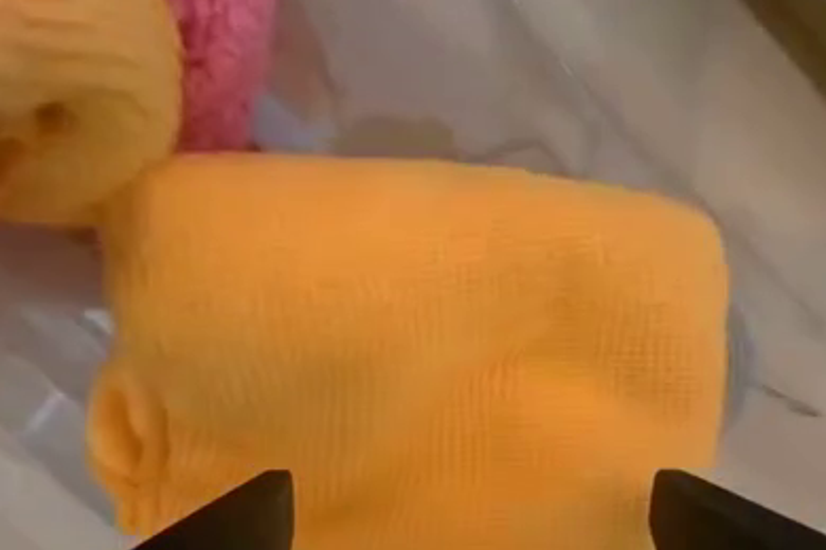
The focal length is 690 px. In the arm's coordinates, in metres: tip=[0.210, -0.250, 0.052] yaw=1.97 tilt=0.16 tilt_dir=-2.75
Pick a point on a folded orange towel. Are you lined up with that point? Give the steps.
Folded orange towel: at (424, 419)
Spot straight below the gripper: (478, 456)
Gap right in the picture ≈ -0.010 m
Gap up in the picture ≈ 0.007 m
Picture right, in the arm's axes = (cos(yaw), sin(yaw)) = (cos(1.97), sin(1.97)) = (-0.389, 0.921)
Picture up, in the arm's axes = (-sin(yaw), cos(yaw)) = (-0.921, -0.389)
Move = gap right · picture right + gap up · picture up = -0.010 · (-0.389, 0.921) + 0.007 · (-0.921, -0.389) = (-0.003, -0.012) m
Goal = tip + move = (0.210, -0.250) + (-0.003, -0.012) = (0.207, -0.262) m
Length of the move = √((-0.003)² + (-0.012)²) = 0.012 m
Lined up (within 0.02 m)? 0.012 < 0.02, so yes
